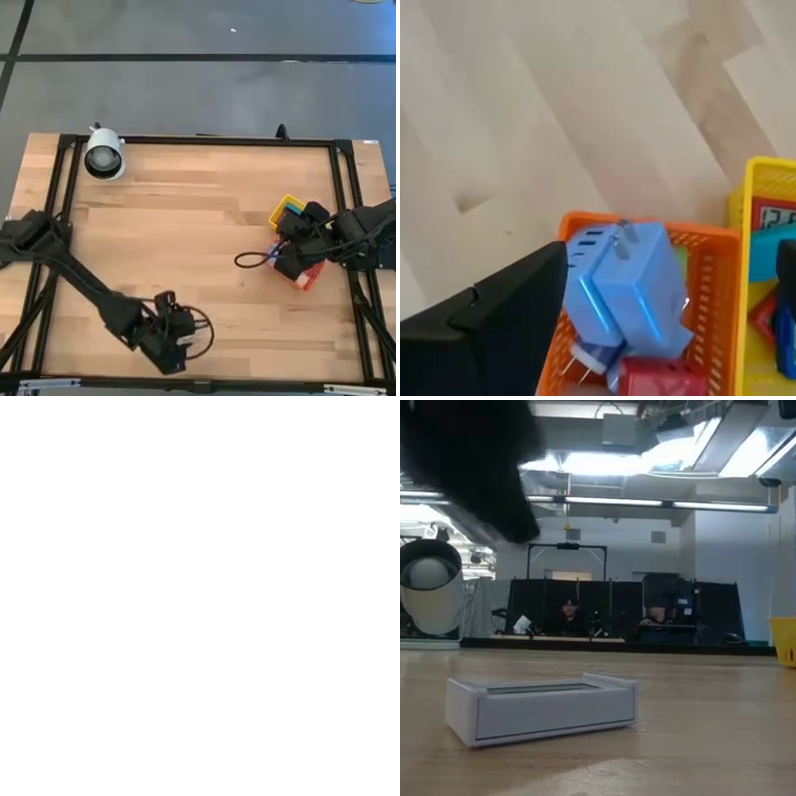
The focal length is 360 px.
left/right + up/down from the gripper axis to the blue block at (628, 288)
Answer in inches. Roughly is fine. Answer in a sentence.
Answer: The move is 1 in left and 2 in down.
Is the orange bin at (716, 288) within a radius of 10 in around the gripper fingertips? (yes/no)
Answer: yes
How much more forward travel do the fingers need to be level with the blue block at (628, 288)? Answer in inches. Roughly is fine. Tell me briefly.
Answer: About 2 in.
